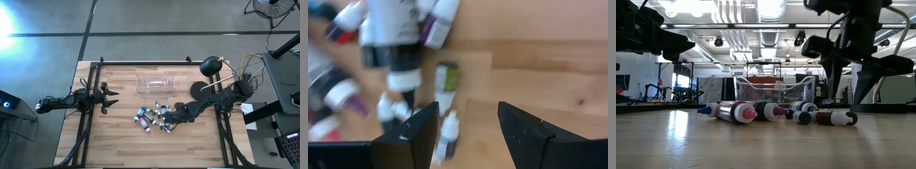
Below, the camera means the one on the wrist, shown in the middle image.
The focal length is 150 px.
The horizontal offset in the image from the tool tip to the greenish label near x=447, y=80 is 1.9 centimeters left.
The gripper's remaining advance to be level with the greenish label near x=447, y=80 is 2.9 centimeters.
